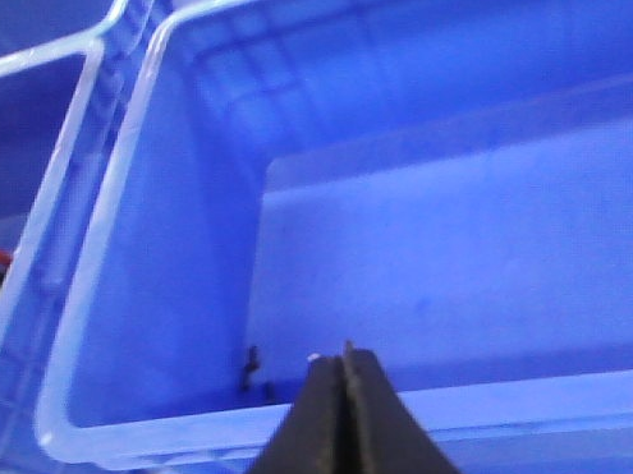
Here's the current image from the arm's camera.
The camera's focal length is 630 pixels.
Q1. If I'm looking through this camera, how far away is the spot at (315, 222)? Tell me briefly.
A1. The depth is 51.7 cm.

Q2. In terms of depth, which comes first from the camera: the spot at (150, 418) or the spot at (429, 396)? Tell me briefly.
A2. The spot at (429, 396) is nearer.

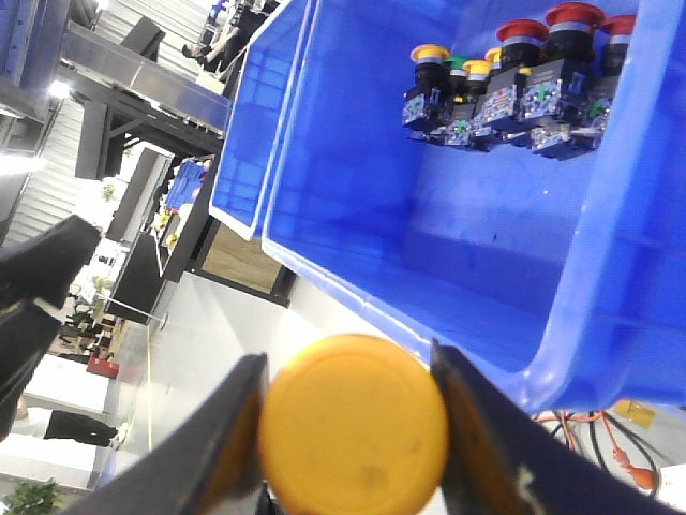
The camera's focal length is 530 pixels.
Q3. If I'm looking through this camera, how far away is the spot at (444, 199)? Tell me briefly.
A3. The depth is 54.5 cm.

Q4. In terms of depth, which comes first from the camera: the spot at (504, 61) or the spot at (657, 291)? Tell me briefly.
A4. The spot at (657, 291) is nearer.

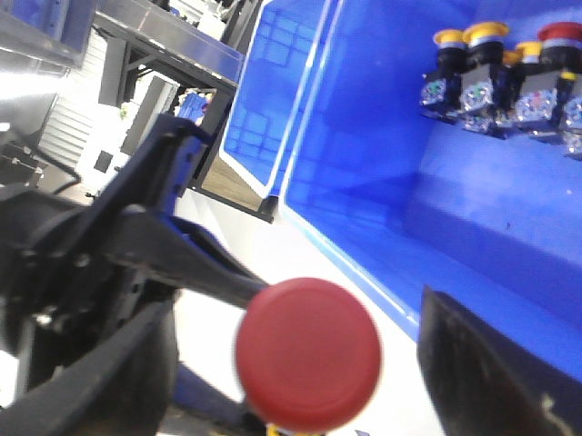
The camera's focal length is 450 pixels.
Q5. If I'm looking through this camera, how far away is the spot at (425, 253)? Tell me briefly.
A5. The depth is 46.1 cm.

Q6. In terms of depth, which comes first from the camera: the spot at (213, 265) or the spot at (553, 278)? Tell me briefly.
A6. The spot at (213, 265) is nearer.

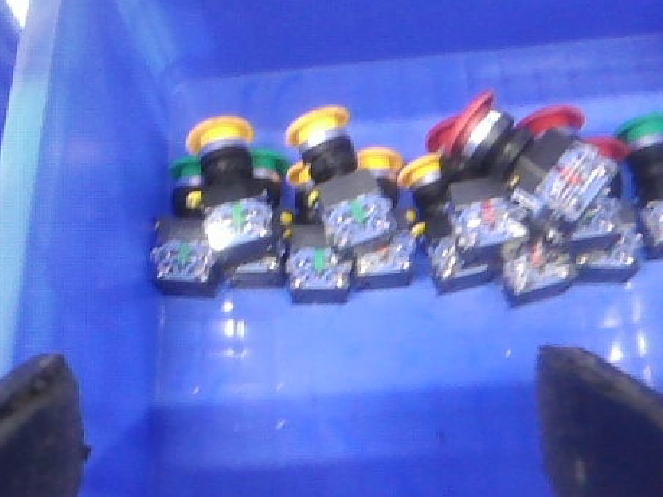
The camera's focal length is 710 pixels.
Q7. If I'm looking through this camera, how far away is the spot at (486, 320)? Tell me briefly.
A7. The depth is 40.2 cm.

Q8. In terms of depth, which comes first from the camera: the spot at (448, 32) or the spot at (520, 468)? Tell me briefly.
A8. The spot at (520, 468) is nearer.

